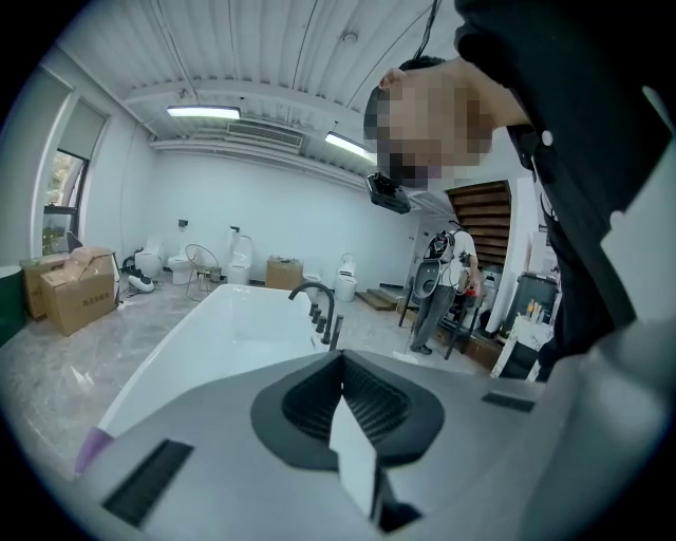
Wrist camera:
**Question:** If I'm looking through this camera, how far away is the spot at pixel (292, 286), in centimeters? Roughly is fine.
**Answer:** 261 centimeters

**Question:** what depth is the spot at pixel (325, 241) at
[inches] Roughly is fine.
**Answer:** 136 inches

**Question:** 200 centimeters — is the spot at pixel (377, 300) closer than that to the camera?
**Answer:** no

